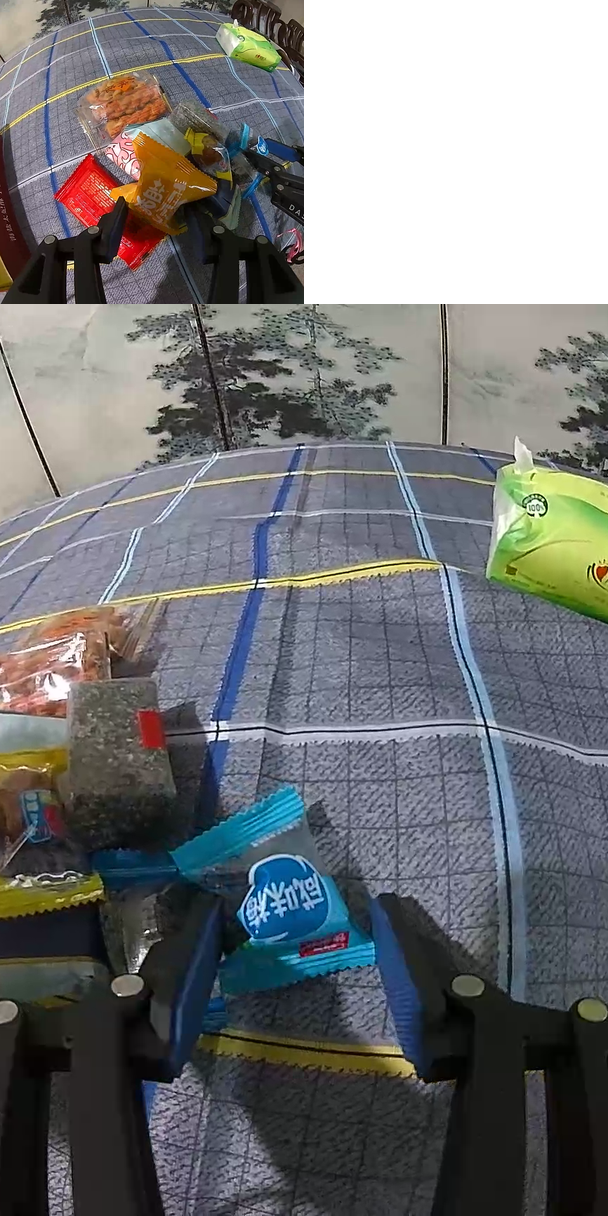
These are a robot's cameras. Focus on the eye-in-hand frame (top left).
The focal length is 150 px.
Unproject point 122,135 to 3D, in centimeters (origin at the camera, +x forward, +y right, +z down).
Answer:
(14.5, -2.8, -1.6)

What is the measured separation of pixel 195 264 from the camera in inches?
4.90

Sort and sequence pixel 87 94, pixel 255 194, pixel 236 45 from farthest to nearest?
pixel 236 45
pixel 87 94
pixel 255 194

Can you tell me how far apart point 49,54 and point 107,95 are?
0.25m

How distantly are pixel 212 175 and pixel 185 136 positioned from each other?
0.136 ft

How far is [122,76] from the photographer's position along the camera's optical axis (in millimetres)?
179

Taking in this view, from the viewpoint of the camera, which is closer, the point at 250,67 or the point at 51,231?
the point at 51,231

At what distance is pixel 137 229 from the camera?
12.6 centimetres

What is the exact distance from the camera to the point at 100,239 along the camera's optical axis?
6.9 cm

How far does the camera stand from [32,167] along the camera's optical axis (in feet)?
0.50

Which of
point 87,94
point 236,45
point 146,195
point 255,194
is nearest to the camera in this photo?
point 146,195

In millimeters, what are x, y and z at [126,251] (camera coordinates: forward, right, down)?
(120, -25, 92)

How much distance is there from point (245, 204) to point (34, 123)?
298 mm

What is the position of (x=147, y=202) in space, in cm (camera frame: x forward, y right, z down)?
(9.7, -0.3, 3.3)

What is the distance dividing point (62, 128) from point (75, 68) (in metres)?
0.12

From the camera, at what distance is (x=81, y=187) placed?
13.6 centimetres

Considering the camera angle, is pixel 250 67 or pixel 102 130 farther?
pixel 250 67

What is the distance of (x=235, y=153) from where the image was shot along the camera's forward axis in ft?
0.51

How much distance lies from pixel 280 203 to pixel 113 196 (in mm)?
150

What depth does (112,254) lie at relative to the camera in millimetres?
65

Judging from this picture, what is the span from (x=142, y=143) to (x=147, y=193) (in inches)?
1.27

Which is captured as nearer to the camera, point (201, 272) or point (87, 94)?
point (201, 272)

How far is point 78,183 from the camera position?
0.14 metres
